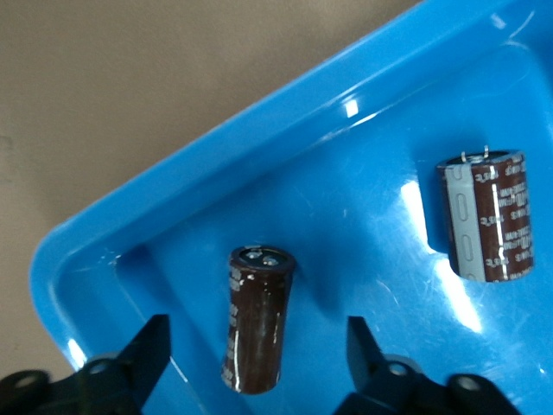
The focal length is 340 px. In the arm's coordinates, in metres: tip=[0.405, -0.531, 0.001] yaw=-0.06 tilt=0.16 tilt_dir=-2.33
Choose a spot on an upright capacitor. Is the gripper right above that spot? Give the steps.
Upright capacitor: pixel (257, 318)
Spot straight below the gripper: (258, 337)
Offset right in the image ≈ 0.005 m
Offset up in the image ≈ 0.023 m
Image right, in the arm's axes = (cos(yaw), sin(yaw)) = (cos(-0.06), sin(-0.06)) = (0.998, -0.060)
Image up, in the arm's axes = (-sin(yaw), cos(yaw)) = (0.060, 0.998)
Move = offset right * image right + offset up * image up = 0.005 * (0.998, -0.060) + 0.023 * (0.060, 0.998) = (0.006, 0.023) m
Target = tip + move = (0.405, -0.531) + (0.006, 0.023) = (0.411, -0.508) m
Length of the move = sqrt(0.006^2 + 0.023^2) = 0.024 m
Lined up (within 0.02 m)? 0.024 >= 0.02, so no
